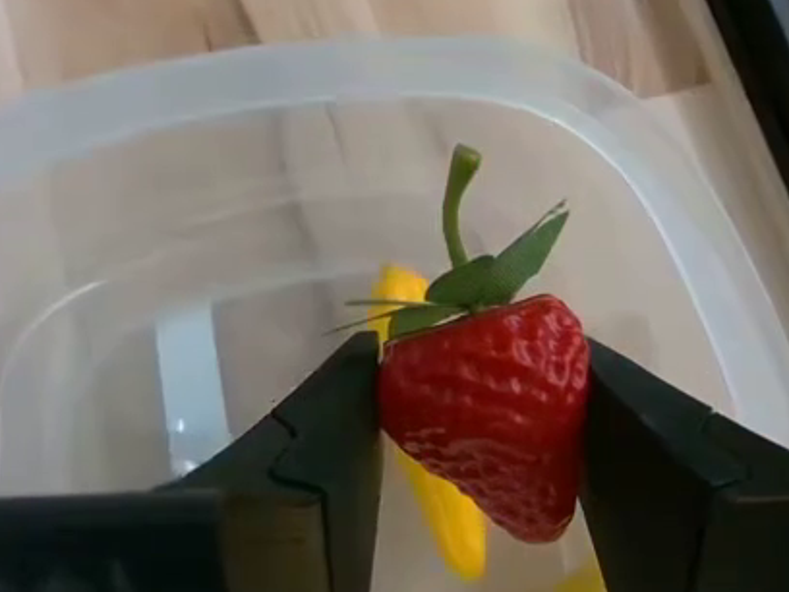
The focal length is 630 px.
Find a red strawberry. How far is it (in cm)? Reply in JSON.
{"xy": [482, 380], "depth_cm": 8.6}
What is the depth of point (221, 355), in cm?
14.2
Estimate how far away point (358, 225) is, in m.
0.155
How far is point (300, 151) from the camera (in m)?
0.157
